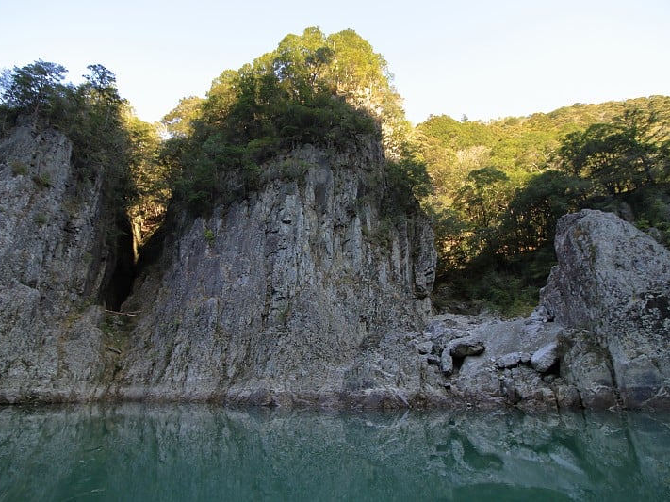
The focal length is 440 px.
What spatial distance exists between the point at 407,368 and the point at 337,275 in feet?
21.9

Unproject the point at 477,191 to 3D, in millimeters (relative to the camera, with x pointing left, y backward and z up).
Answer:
(-10326, -31885, 4307)

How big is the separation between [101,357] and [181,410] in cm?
631

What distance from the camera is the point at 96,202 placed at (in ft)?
78.0

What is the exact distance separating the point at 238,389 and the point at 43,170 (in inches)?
603

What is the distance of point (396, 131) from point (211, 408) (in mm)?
24194

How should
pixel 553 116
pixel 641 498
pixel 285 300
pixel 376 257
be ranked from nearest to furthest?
pixel 641 498
pixel 285 300
pixel 376 257
pixel 553 116

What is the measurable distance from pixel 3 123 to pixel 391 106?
24.7m

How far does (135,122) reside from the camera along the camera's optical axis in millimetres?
31566

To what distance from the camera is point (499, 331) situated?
56.0ft

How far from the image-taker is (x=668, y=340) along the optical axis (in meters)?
12.6

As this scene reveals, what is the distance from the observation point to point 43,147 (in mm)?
22409

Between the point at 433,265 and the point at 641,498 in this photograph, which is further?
the point at 433,265

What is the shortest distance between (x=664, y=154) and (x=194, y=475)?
29402 mm

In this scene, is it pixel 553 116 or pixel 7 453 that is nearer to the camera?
pixel 7 453

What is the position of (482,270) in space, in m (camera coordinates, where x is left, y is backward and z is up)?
(-10.05, -30.05, -1.36)

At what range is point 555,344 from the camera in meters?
14.6

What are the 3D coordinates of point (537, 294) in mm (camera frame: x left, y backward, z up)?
(-11415, -24829, -2447)

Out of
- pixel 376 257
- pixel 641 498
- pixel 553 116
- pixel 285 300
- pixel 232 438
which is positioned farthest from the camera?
pixel 553 116

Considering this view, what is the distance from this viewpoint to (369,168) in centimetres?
2703

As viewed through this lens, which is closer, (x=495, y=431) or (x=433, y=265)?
(x=495, y=431)

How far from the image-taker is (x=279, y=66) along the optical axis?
29.0 m

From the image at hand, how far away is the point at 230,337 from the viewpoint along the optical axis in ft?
64.3
